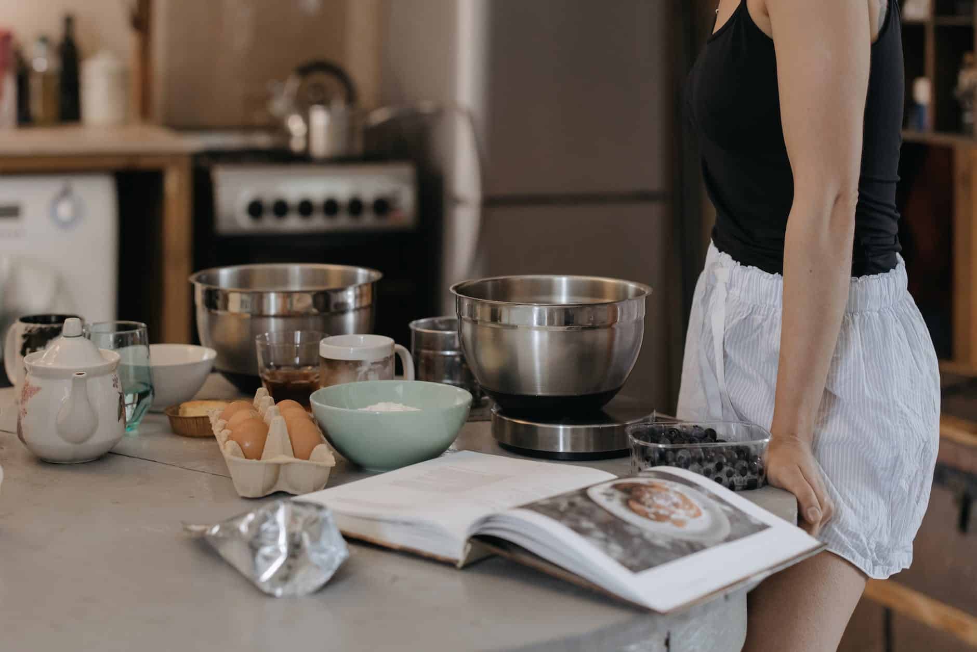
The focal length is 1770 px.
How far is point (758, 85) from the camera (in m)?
2.11
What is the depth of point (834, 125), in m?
1.96
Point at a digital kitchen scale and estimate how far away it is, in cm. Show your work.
Location: (571, 431)
Edges: (496, 439), (651, 412)
Apparent size = sqrt((651 - 496)**2 + (439 - 412)**2) = 157 px
Physical size ~ 18.7 cm
Depth = focal length * physical size / apparent size = 1770 * 18.7 / 157 = 210.8 cm
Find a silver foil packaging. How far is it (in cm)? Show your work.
Location: (279, 546)
Edges: (184, 528), (348, 555)
Apparent size = sqrt((348 - 184)**2 + (555 - 528)**2) = 166 px
Physical size ~ 15.7 cm
Depth = focal length * physical size / apparent size = 1770 * 15.7 / 166 = 167.4 cm
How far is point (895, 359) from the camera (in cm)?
214.7
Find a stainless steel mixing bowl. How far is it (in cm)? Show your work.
Location: (551, 338)
Edges: (461, 338), (641, 340)
Apparent size = sqrt((641 - 461)**2 + (340 - 338)**2) = 180 px
Physical size ~ 21.3 cm
Depth = focal length * physical size / apparent size = 1770 * 21.3 / 180 = 209.4 cm
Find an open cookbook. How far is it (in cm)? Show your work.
Location: (573, 525)
Edges: (300, 497), (820, 548)
Apparent size = sqrt((820 - 300)**2 + (548 - 497)**2) = 522 px
Physical size ~ 51.3 cm
Depth = focal length * physical size / apparent size = 1770 * 51.3 / 522 = 173.9 cm
